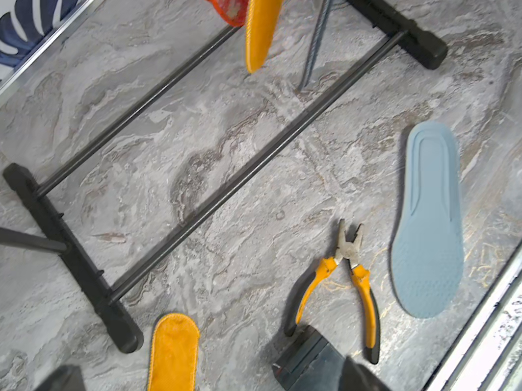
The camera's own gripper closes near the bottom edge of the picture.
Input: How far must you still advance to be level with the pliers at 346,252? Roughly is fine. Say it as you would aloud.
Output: twenty-eight centimetres
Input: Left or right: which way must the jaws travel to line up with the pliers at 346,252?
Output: right
